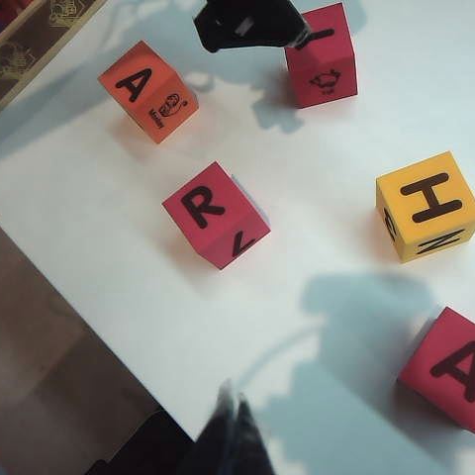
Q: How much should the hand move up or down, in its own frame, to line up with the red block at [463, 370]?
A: 11.4 cm down
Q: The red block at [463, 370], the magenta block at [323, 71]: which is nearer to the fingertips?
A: red block
